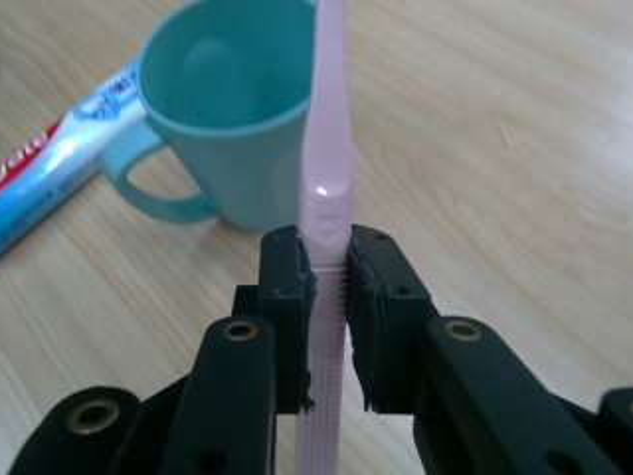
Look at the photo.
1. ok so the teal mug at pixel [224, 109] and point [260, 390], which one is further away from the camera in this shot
The teal mug at pixel [224, 109].
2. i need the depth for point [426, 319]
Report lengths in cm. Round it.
8 cm.
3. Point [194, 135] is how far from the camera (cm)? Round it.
16 cm.
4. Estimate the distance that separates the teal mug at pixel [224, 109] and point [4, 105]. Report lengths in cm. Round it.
20 cm.
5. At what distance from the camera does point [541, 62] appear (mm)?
298 mm.
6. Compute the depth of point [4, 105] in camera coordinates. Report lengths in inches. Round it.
12 in.
